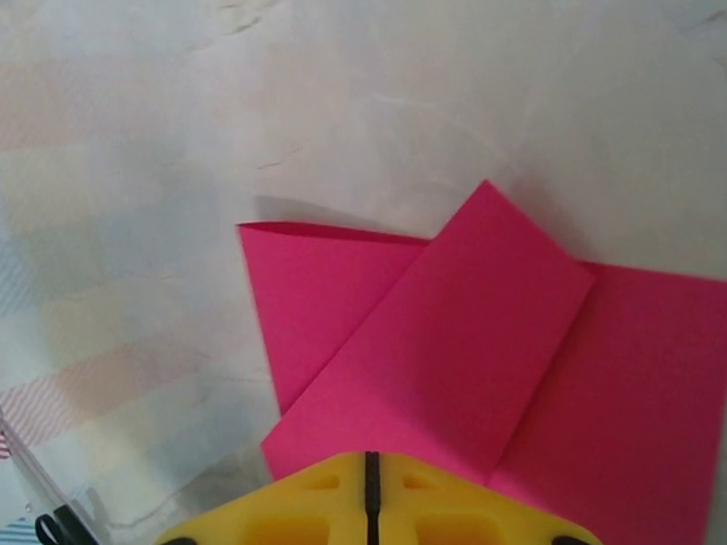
Looking down the gripper's axis, how far ahead of the tips is the pink paper at 432,381?
A. 1.1 cm
B. 5.0 cm
C. 10.8 cm
D. 2.3 cm
Answer:
A. 1.1 cm
Give the horizontal offset in the image from the fingertips to the pink paper at 432,381.
Answer:
Right by 1.1 cm.
